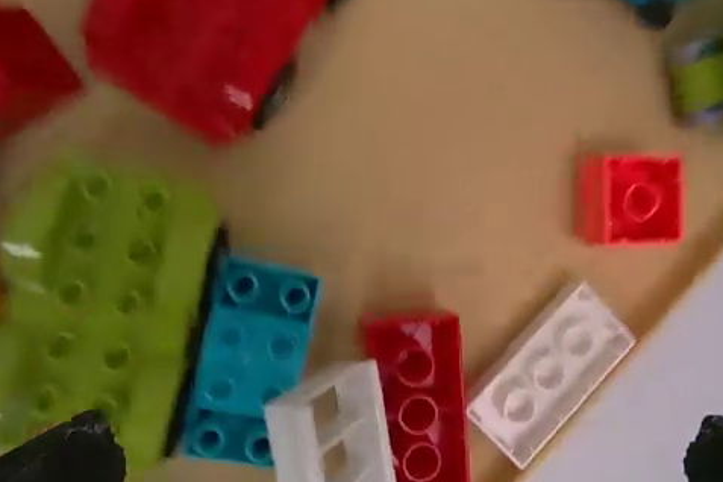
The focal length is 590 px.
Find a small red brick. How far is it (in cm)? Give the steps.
Location: (631, 199)
Opposite edges: (575, 199), (684, 199)
Span in pixels = 684 - 575 = 109 px
Real span ≈ 3.9 cm
Depth = focal length * real span / span in pixels = 590 * 3.9 / 109 = 21.1 cm
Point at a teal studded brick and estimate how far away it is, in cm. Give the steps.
Location: (249, 355)
Opposite edges: (225, 461), (273, 265)
Span in pixels = sqrt((273 - 225)^2 + (461 - 265)^2) = 202 px
Real span ≈ 6.4 cm
Depth = focal length * real span / span in pixels = 590 * 6.4 / 202 = 18.7 cm
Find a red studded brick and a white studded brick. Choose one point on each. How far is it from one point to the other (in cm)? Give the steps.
Red studded brick: at (419, 411), depth ≈ 19.8 cm
White studded brick: at (552, 372), depth ≈ 21.8 cm
Gap across the image ≈ 5.1 cm
Depth gap = 21.8 - 19.8 = 2.0 cm
Distance = sqrt(gap across the image^2 + depth gap^2) = sqrt(5.1^2 + 2.0^2) = 5.5 cm
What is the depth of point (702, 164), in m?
0.243
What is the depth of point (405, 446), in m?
0.196
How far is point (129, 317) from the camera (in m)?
0.179
